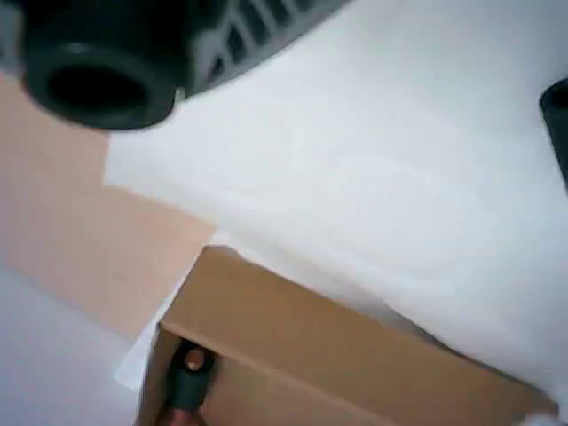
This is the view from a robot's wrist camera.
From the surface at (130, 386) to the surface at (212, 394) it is 4.1 centimetres.
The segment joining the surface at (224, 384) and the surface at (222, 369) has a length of 0.9 centimetres.
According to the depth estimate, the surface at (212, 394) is 20.1 centimetres from the camera.
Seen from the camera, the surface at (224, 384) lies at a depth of 20.0 centimetres.
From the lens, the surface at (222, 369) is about 19.7 centimetres away.
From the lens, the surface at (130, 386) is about 20.2 centimetres away.
